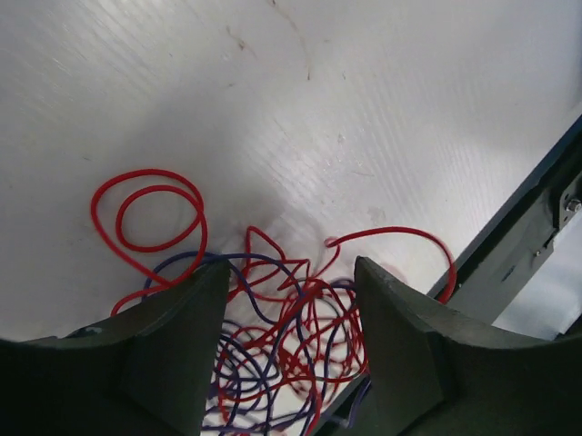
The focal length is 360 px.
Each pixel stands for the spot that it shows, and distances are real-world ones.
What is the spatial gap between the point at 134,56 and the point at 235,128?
0.038 meters

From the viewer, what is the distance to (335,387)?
26.0cm

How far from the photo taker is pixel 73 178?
10.4 centimetres

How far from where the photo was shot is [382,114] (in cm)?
16.2

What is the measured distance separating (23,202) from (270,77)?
8.5cm

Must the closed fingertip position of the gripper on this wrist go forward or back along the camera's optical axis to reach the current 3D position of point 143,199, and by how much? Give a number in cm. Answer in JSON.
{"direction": "back", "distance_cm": 3.1}

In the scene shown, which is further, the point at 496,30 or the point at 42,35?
the point at 496,30

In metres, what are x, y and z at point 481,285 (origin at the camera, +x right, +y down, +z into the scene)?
(0.174, 0.057, 0.327)

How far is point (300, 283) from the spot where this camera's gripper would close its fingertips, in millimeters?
38

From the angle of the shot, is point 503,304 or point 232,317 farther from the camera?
point 503,304

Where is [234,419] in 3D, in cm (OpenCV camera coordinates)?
(-3.4, 11.2, 20.3)

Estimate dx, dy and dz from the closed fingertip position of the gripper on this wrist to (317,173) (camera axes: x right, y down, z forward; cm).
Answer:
(1.2, -3.9, 0.7)

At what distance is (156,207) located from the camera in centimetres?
12.2

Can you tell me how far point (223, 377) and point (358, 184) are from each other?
0.117 metres

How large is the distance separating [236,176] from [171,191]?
0.081 feet

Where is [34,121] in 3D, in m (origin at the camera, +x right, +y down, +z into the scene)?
(-0.068, -0.027, 0.093)

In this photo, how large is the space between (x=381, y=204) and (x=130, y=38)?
13.9 cm

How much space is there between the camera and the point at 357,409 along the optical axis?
0.993 ft

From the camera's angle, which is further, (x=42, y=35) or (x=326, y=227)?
(x=326, y=227)

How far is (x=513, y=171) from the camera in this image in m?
0.262

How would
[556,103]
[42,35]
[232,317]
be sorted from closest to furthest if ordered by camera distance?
[42,35] → [232,317] → [556,103]

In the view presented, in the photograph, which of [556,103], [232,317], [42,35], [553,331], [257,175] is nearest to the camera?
[42,35]

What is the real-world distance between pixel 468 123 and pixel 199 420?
0.651ft

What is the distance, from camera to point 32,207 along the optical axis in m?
0.102

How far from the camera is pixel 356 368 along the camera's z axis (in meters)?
0.261

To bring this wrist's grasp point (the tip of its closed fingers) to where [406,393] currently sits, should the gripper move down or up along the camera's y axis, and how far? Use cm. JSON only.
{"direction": "down", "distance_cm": 2.1}

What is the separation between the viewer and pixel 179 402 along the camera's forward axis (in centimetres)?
8.6
